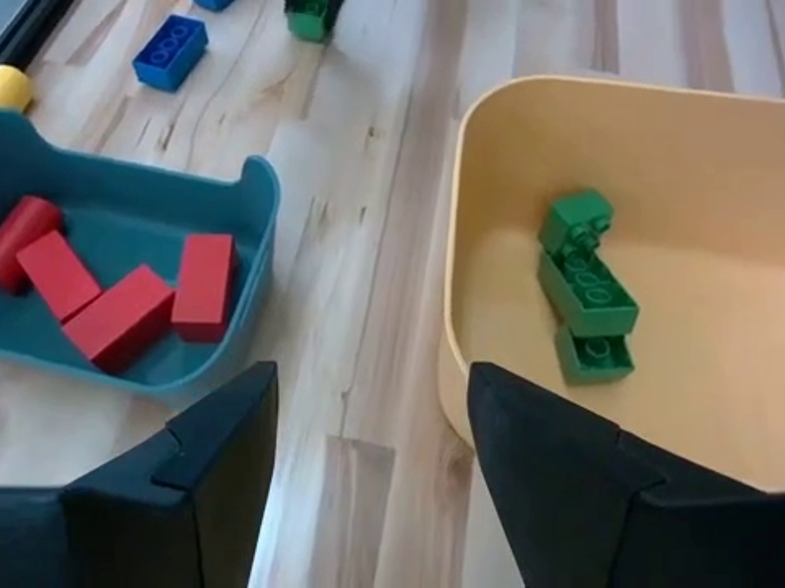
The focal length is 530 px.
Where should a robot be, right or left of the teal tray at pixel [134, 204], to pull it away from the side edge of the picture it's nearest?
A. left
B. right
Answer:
B
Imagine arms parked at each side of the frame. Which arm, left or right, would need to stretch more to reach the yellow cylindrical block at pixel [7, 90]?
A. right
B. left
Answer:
A
